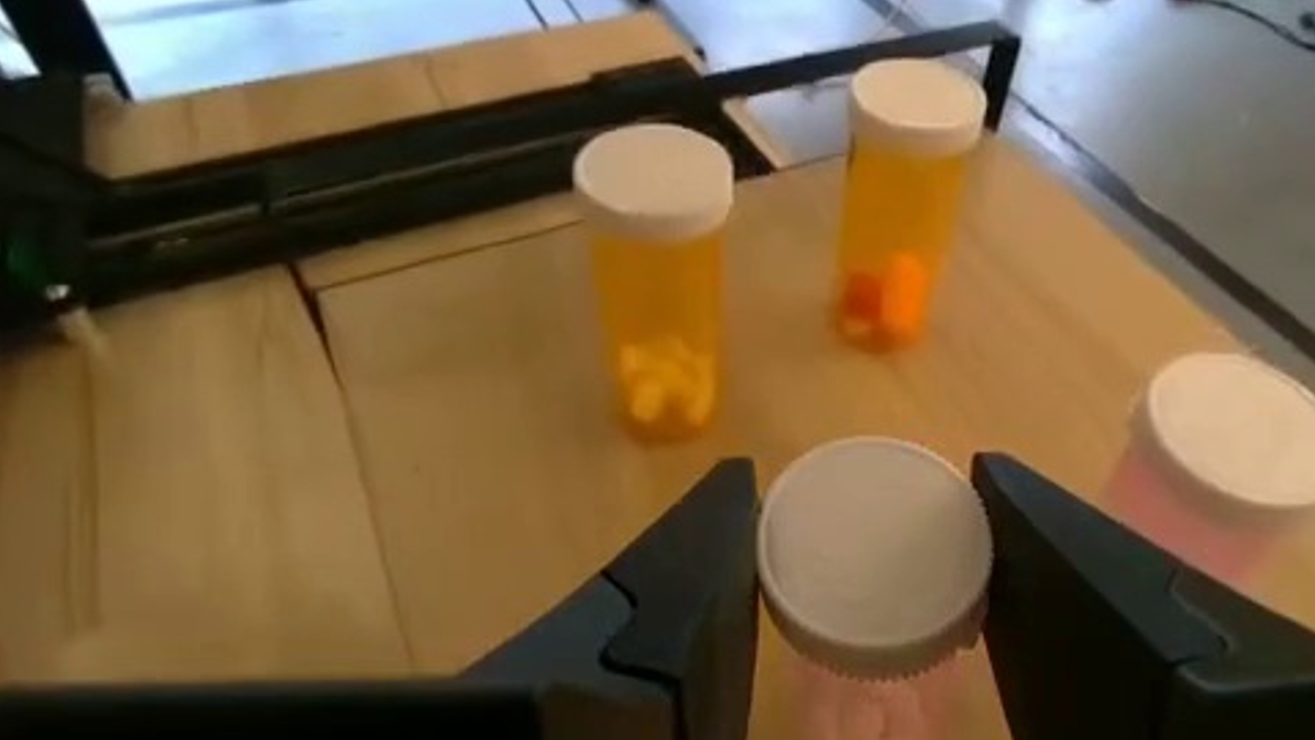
Sweeping a ruler's edge top-to-bottom across the picture, which object does it meet first, the yellow bottle @ [650, 171] or the white cap @ [875, 555]?
1) the white cap 2) the yellow bottle
2
Which word wrongly describes where the yellow bottle @ [650, 171] is relative to the white cap @ [875, 555], left or right?
1) right 2) left
1
If a lamp at the camera lit two equally pale objects, which would get less light, the yellow bottle @ [650, 171] or the white cap @ [875, 555]?
1) the yellow bottle 2) the white cap
1
If the yellow bottle @ [650, 171] and the white cap @ [875, 555] were lined up directly in front of the lens without changing how far each is from it, which would stay fully visible, the white cap @ [875, 555] or the yellow bottle @ [650, 171]?
1) the yellow bottle 2) the white cap
2
Looking through the back of a transparency of this image, is the white cap @ [875, 555] on the left or right of the yellow bottle @ [650, 171]?
1) right 2) left
2
In image coordinates where y increases downward, which object has the smaller y value: the white cap @ [875, 555] or the yellow bottle @ [650, 171]?
1) the white cap 2) the yellow bottle
2
